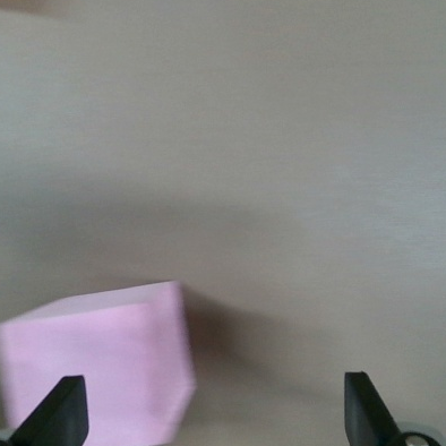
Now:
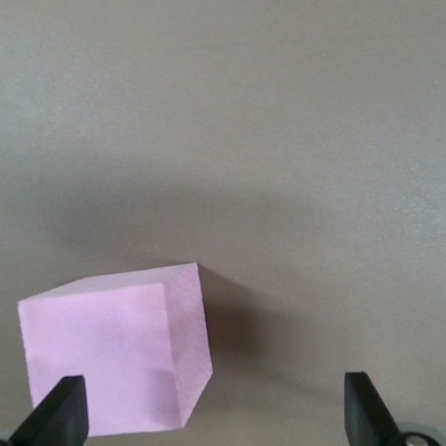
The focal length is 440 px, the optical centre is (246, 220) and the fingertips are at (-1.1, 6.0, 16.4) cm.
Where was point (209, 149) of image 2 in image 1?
[185, 171]
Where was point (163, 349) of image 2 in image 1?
[148, 367]
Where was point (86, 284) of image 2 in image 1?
[66, 305]
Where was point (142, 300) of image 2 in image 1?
[125, 320]
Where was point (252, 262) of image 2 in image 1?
[230, 277]
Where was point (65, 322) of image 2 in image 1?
[45, 343]
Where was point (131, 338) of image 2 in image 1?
[115, 357]
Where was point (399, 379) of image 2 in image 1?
[386, 385]
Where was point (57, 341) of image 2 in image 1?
[36, 363]
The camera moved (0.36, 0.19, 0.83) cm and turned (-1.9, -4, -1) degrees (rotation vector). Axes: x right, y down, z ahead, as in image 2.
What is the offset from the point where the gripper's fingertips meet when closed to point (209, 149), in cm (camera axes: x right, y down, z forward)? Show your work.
Same point in image 1: (185, 171)
Lens distortion: small
With the camera's turn undone = (185, 171) rotated by (1.9, 4, 1) degrees = (217, 156)
Disparity in x = 217 - 209 = 8 px, too small to triangulate
Depth by eye ≈ 22.4 cm
Right of the camera = (x - centre x) * depth / focal length = (209 - 246) * 22.4 / 440 = -1.9 cm
Down from the camera = (y - centre y) * depth / focal length = (149 - 220) * 22.4 / 440 = -3.6 cm
Offset = (right, down, depth) - fingertips = (-1.9, -3.6, 22.4) - (-1.1, 6.0, 16.4) = (-0.8, -9.6, 6.0) cm
Would the fingertips close on that exact spot? no
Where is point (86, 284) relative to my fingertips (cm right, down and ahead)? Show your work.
Same point in image 1: (66, 305)
Lens distortion: small, but the parallax is too slight for a reliable depth
Depth by eye ≈ 20.2 cm
Right of the camera = (x - centre x) * depth / focal length = (86 - 246) * 20.2 / 440 = -7.3 cm
Down from the camera = (y - centre y) * depth / focal length = (284 - 220) * 20.2 / 440 = 2.9 cm
Offset = (right, down, depth) - fingertips = (-7.3, 2.9, 20.2) - (-1.1, 6.0, 16.4) = (-6.2, -3.1, 3.8) cm
Would the fingertips close on that exact spot? no
